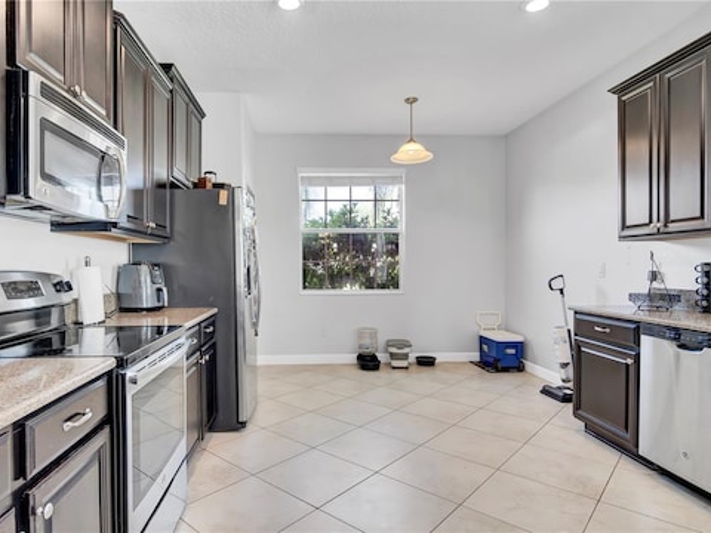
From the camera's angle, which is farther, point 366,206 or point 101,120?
point 366,206

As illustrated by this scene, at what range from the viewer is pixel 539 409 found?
373 centimetres

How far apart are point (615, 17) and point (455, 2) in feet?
3.66

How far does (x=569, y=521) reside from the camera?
208cm

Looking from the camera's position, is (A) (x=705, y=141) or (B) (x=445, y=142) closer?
(A) (x=705, y=141)

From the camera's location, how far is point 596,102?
390cm

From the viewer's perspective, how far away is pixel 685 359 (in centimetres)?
237

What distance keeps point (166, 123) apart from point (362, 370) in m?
3.35

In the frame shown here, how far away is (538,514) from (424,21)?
9.70ft

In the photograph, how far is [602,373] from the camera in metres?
2.97

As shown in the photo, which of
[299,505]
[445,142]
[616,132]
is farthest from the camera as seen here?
[445,142]

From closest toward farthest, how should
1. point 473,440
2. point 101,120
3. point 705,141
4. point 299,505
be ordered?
1. point 101,120
2. point 299,505
3. point 705,141
4. point 473,440

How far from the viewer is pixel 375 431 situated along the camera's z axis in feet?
10.3

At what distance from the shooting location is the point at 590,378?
3.08 m

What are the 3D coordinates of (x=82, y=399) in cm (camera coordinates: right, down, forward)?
(-81, 39, 118)

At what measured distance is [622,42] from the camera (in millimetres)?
3259

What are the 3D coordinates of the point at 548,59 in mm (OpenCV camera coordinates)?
(1516, -1638, 3473)

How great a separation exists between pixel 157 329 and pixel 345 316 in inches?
135

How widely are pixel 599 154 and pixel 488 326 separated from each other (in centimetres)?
241

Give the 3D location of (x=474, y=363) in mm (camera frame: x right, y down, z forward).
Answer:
(1450, 1202, 5332)

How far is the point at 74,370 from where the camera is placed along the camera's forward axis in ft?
3.90

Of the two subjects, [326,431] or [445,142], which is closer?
[326,431]

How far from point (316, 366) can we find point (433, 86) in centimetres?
331
